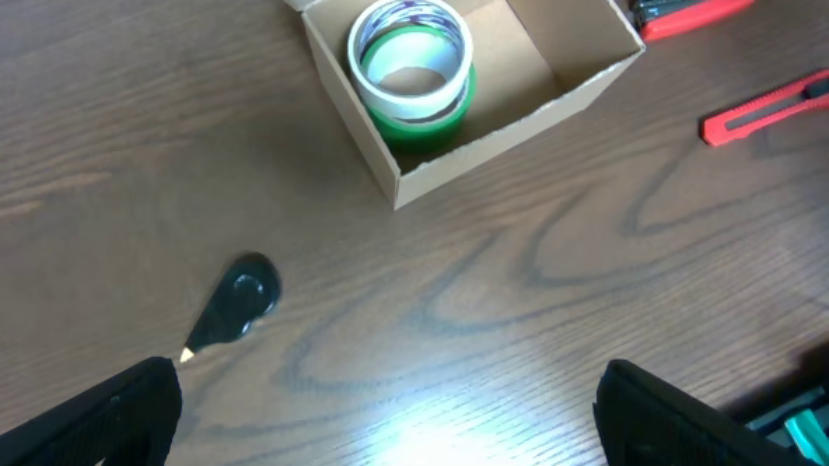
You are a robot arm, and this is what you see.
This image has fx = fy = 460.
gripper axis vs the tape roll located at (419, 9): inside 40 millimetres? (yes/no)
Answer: No.
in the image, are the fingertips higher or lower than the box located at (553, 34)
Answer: Lower.
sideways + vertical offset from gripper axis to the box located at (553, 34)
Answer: Right 14.1 centimetres, up 4.9 centimetres.
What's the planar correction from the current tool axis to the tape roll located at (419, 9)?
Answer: Right 2.6 centimetres, up 6.8 centimetres.
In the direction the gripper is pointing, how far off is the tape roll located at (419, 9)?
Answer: About 29.6 centimetres.
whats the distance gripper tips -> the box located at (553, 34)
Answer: About 36.7 centimetres.
